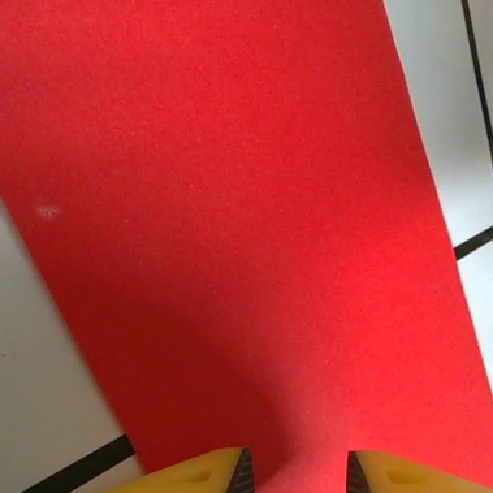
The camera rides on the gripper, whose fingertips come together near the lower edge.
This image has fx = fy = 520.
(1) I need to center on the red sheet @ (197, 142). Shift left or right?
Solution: Left
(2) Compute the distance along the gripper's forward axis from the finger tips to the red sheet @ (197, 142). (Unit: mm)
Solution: 25 millimeters
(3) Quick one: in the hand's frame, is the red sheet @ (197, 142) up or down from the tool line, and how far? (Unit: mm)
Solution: Up: 54 millimeters
